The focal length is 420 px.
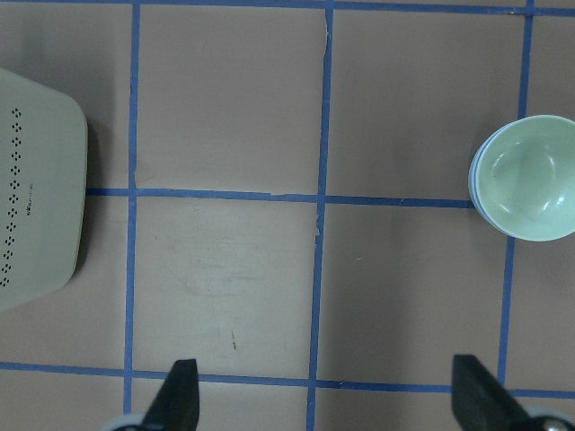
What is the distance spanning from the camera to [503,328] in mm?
529

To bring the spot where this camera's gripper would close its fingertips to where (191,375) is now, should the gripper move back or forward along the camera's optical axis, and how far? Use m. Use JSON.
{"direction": "back", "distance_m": 0.023}

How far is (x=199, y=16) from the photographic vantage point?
0.516 meters

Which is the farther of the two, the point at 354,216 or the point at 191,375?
the point at 354,216

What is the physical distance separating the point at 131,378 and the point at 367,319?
12.50 inches

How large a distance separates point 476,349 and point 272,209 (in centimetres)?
31.6

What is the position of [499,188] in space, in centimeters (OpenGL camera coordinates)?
(25.7, 3.6, -51.2)

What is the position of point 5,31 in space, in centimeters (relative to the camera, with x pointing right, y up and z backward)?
(-35.9, 23.5, -52.3)

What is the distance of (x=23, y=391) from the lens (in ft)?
1.802

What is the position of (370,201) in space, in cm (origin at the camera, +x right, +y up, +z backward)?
(10.1, 2.0, -52.3)

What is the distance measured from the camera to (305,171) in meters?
0.523

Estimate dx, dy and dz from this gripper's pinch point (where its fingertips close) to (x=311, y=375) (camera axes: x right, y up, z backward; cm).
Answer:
(1.5, -14.7, -37.8)

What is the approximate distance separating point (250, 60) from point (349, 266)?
11.26 inches

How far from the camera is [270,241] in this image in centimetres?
52.9

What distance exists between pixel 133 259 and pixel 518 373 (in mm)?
515

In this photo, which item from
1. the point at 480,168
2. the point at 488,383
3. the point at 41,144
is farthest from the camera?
the point at 480,168

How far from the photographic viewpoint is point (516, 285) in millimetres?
526

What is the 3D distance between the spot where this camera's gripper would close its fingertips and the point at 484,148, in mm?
379

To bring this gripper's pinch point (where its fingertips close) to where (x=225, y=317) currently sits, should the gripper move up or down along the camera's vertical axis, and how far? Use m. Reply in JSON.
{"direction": "down", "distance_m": 0.072}

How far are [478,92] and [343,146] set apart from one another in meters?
0.178

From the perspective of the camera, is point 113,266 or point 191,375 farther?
point 113,266

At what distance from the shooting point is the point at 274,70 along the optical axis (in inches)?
20.36

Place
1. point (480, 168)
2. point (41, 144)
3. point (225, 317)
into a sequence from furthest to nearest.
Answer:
point (225, 317) → point (480, 168) → point (41, 144)

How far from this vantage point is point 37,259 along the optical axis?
0.441 meters

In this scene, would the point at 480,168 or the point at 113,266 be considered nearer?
the point at 480,168

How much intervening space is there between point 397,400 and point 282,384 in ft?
0.491

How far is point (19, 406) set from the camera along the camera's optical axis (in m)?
0.551
